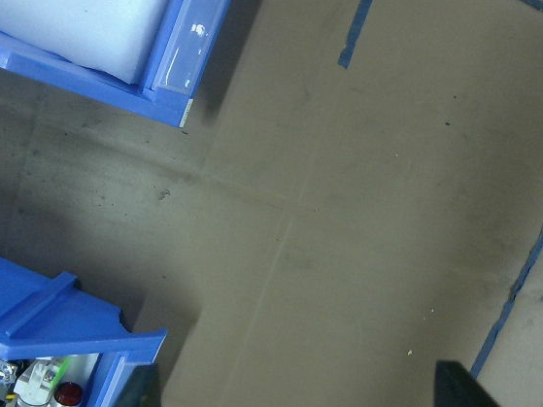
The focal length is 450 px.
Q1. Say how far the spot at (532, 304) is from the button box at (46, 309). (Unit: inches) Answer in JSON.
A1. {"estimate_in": 18.0}

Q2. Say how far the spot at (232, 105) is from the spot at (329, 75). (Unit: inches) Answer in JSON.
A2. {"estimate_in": 3.6}

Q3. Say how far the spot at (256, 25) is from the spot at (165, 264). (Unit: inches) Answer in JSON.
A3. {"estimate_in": 9.4}

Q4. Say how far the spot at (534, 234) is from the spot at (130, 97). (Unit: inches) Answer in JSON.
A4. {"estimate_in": 15.3}

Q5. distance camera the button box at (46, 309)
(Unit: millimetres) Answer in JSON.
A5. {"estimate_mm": 377}

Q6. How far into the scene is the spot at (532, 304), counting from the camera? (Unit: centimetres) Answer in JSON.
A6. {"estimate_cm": 44.9}

